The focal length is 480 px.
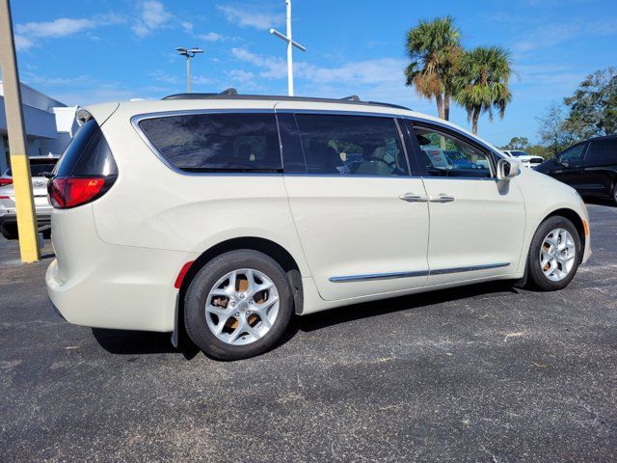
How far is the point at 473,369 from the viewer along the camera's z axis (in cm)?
305

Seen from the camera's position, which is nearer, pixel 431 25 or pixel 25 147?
pixel 25 147

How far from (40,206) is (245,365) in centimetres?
646

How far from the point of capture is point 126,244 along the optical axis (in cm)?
293

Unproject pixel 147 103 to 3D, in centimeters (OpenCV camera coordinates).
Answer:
(-109, -86, 324)

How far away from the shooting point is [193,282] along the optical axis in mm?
3098

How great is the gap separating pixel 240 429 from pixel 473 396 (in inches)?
51.6

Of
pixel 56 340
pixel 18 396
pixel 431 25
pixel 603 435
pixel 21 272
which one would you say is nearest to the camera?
pixel 603 435

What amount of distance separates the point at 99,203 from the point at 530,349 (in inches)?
119

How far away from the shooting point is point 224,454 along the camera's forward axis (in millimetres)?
2238

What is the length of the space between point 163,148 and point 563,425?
2766mm

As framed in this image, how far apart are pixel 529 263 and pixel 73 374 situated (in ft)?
12.9

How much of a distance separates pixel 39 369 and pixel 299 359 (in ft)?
5.69

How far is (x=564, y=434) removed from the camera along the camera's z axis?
92.1 inches

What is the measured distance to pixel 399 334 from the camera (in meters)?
3.70

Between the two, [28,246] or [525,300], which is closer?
[525,300]

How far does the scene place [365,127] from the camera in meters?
3.87

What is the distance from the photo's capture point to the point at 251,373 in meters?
3.08

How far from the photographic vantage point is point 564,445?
88.9 inches

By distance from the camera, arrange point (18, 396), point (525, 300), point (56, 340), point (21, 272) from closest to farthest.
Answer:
1. point (18, 396)
2. point (56, 340)
3. point (525, 300)
4. point (21, 272)

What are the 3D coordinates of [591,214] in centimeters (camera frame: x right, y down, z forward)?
(634, -38, 1075)

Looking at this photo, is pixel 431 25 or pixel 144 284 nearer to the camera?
pixel 144 284

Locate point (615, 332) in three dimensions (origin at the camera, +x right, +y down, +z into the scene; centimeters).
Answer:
(233, 77, 365)
